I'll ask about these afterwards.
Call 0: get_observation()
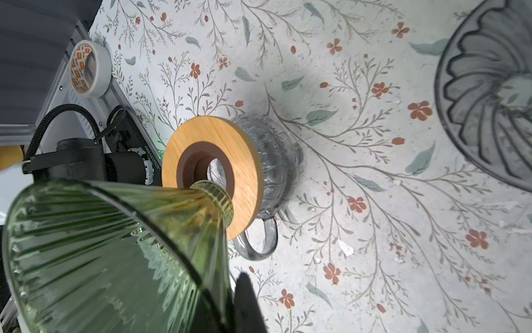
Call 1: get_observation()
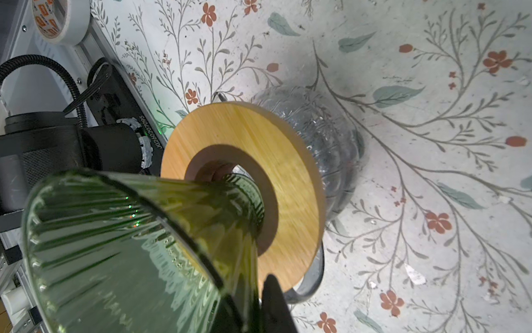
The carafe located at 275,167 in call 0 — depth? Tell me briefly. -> That's 9.8in.
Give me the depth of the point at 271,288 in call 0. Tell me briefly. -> Close to 12.8in.
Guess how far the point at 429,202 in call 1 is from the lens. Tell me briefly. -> It's roughly 8.1in from the lens.
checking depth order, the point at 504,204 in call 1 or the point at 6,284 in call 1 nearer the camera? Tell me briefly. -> Closer: the point at 504,204 in call 1
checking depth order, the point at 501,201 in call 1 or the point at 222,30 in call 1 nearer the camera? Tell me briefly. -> The point at 501,201 in call 1, by the look of it.
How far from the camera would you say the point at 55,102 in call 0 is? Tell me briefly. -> Its depth is about 19.3in.
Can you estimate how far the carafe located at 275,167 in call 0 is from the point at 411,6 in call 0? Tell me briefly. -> About 6.9in.
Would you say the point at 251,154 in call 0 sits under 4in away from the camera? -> nope
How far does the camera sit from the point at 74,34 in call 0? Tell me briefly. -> Somewhere near 17.5in.
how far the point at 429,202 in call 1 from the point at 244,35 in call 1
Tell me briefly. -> Just about 7.5in.
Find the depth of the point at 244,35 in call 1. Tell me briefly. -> I'd estimate 9.4in.
